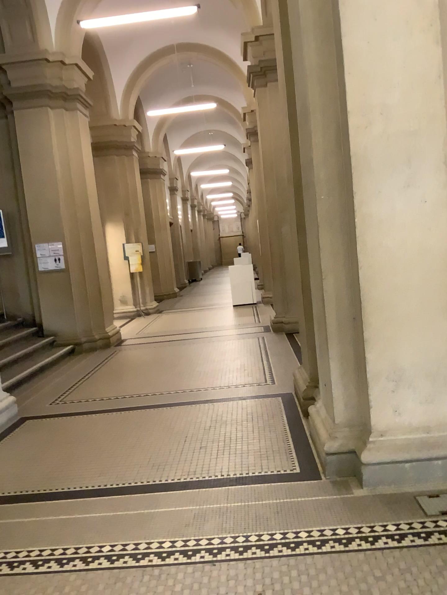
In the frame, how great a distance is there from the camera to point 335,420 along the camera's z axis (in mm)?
3090

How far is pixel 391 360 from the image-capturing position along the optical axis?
287 centimetres

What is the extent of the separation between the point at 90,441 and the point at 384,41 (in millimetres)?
3510

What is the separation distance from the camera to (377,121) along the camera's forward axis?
108 inches

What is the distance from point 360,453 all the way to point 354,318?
2.59 feet

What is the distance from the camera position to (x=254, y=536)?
2.48m

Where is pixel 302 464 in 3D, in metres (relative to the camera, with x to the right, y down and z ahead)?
(0.51, 1.10, 3.23)

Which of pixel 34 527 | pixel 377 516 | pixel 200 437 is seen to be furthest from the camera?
pixel 200 437

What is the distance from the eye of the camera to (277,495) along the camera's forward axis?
2879mm

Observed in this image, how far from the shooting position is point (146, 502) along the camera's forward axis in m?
2.95

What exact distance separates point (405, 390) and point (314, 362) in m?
1.10

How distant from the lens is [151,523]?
2.71 m

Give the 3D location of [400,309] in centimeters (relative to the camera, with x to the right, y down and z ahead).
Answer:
(101, 8, 284)

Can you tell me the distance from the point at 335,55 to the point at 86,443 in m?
3.32

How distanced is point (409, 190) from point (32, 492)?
2.97m

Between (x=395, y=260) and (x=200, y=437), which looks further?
(x=200, y=437)

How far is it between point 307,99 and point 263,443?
93.0 inches

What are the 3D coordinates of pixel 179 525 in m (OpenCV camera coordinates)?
(-0.24, 1.23, 2.66)

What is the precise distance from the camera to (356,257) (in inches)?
114

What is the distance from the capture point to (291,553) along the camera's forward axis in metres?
2.33

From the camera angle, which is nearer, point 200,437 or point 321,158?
point 321,158

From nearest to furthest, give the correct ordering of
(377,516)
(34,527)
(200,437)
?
(377,516) < (34,527) < (200,437)
